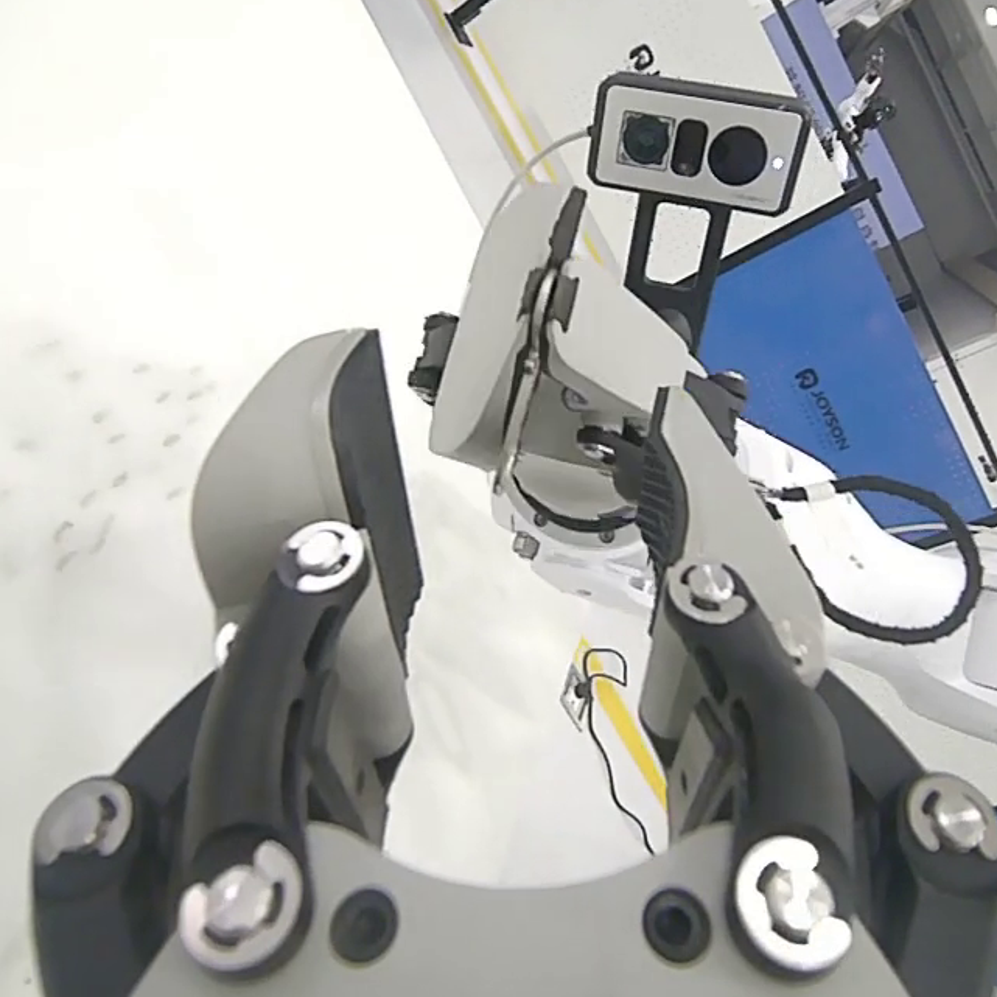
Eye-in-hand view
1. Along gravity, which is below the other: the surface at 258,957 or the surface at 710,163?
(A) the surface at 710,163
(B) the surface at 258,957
B
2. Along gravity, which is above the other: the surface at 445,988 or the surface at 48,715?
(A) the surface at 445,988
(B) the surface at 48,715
A
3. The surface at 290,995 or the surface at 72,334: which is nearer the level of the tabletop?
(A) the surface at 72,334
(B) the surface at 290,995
A
